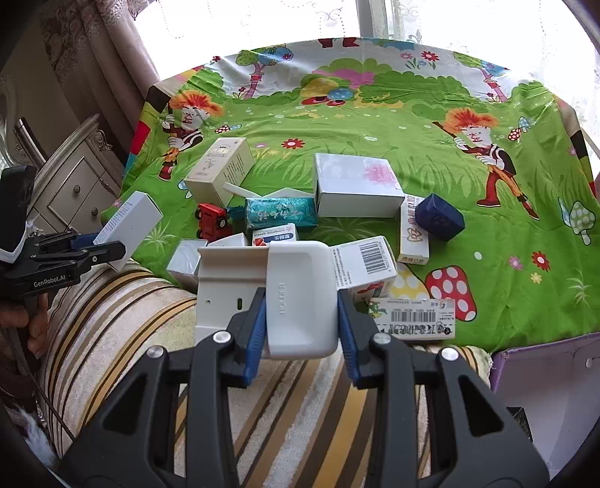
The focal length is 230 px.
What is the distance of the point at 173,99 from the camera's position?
0.39 metres

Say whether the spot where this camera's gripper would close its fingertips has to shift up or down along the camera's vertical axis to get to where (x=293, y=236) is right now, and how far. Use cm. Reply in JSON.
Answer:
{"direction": "up", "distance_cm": 3.4}

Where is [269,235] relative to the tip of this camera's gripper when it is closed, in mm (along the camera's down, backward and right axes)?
(-34, -77, -32)

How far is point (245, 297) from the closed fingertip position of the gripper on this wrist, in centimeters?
3.6

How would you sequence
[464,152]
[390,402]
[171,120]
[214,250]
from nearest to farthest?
1. [390,402]
2. [214,250]
3. [464,152]
4. [171,120]

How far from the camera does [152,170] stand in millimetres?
354

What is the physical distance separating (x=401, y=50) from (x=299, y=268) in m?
0.59

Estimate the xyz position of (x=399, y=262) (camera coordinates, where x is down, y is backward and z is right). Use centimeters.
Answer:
(2.8, -21.0, 9.3)

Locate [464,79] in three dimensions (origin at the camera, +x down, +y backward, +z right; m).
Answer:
(-0.353, -0.342, 0.370)

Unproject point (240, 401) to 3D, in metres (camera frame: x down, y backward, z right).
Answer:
(0.092, -0.098, -0.034)

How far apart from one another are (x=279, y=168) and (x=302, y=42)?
43.2 cm

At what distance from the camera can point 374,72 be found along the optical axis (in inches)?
16.50

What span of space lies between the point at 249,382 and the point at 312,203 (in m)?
0.19

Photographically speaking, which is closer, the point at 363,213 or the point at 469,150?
the point at 363,213

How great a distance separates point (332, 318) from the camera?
103 millimetres

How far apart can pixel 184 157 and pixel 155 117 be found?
137 millimetres

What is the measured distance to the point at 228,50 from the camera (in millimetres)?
511

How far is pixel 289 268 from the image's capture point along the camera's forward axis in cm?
11.4

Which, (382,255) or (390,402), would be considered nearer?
(390,402)

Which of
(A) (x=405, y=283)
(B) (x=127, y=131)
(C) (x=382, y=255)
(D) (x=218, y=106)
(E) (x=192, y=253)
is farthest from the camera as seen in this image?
(B) (x=127, y=131)

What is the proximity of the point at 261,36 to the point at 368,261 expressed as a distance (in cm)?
69.4

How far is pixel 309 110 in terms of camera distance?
0.43 meters

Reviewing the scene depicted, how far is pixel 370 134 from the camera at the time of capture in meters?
0.34

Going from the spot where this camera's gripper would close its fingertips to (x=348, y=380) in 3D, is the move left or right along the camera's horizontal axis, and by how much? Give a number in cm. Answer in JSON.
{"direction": "right", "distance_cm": 2.5}

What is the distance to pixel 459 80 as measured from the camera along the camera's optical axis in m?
0.35

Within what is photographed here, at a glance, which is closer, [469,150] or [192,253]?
[192,253]

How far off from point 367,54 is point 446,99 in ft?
0.73
